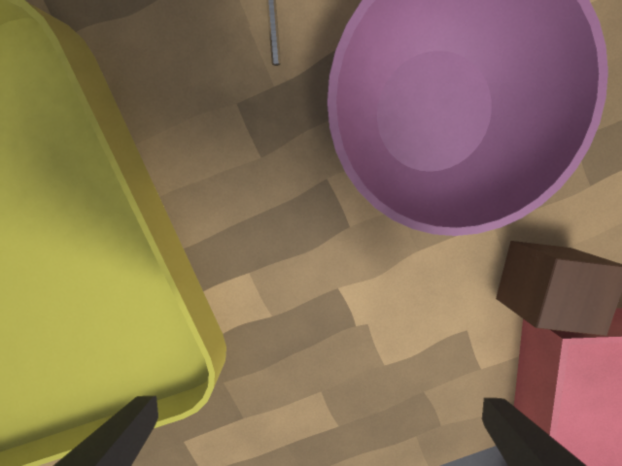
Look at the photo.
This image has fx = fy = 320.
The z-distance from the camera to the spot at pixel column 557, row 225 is 15.2 centimetres.
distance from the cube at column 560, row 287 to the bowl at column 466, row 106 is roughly 8.2 centimetres
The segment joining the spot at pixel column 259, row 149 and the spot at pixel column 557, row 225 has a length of 14.3 centimetres.
